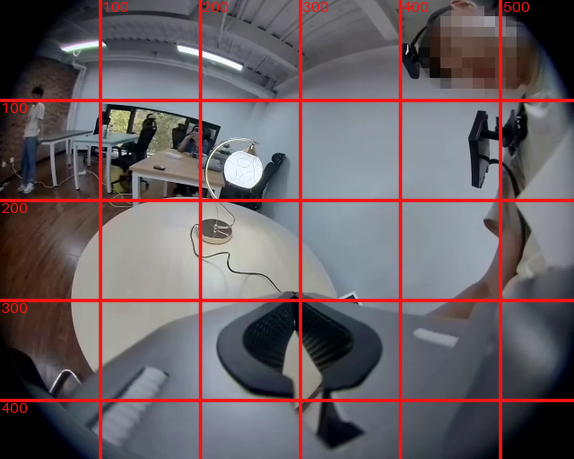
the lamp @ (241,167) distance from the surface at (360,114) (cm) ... 117
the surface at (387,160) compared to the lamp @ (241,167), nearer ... lamp @ (241,167)
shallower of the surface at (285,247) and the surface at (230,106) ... surface at (285,247)
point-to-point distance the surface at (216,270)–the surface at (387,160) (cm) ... 111
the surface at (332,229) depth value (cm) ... 104
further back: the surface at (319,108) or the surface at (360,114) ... surface at (319,108)
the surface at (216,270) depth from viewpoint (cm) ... 41
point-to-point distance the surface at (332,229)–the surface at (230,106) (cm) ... 386
